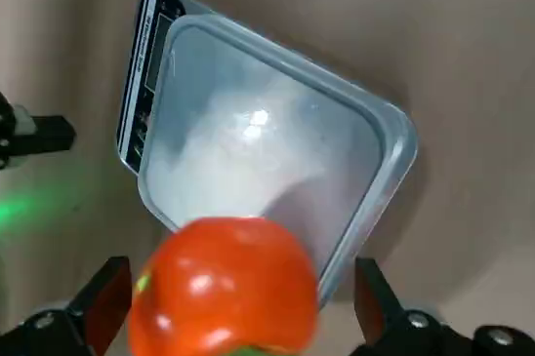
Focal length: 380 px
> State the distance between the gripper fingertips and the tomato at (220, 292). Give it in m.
The tomato at (220, 292) is 0.016 m away.
